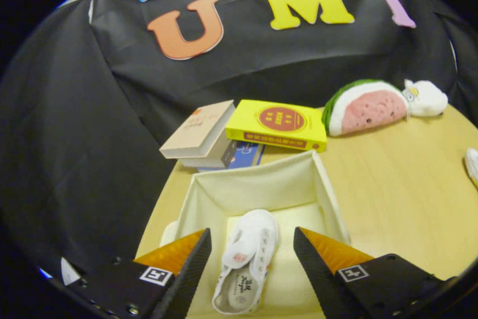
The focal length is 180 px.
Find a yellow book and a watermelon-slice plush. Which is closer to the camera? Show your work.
Yellow book: at (277, 124), depth ≈ 46.7 cm
Watermelon-slice plush: at (364, 106), depth ≈ 40.5 cm
Comparison: 40.5 < 46.7
Closer: watermelon-slice plush
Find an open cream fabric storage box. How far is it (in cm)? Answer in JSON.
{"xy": [325, 188], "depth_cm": 19.6}
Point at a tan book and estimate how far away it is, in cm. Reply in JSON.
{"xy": [197, 127], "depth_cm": 51.0}
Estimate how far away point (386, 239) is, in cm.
21.2
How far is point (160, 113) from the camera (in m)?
0.76
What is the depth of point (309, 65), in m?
0.60
